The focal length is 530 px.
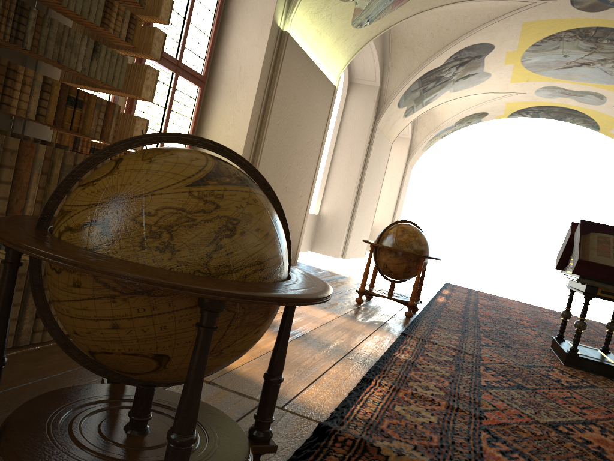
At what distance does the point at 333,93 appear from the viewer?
11.6m

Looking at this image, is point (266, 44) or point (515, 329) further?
point (515, 329)

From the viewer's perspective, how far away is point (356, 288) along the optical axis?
10097mm

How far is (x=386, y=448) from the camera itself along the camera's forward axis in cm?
300

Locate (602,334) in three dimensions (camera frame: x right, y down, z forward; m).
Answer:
(6.66, 2.10, 11.97)

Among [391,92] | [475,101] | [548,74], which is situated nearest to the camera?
[391,92]

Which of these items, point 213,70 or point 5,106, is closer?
point 5,106

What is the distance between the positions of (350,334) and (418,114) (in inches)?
573

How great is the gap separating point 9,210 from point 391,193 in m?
20.9

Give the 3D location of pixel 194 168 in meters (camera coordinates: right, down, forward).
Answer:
(-0.39, -0.25, 1.84)

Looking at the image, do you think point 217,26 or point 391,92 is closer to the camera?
point 217,26

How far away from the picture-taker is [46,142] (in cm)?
408

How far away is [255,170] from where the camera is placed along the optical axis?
2.19 meters

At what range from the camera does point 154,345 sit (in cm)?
173

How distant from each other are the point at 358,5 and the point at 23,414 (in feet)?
32.2

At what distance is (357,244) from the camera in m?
17.7

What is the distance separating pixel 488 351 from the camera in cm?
677

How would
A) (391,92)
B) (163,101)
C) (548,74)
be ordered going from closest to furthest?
1. (163,101)
2. (391,92)
3. (548,74)

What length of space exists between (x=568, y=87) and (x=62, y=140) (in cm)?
1839

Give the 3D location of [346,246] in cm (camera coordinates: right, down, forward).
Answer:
(123, 16, 1638)

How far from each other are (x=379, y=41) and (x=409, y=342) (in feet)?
35.0

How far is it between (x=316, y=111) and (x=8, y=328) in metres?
9.53

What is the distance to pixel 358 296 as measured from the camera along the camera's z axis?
9151 mm
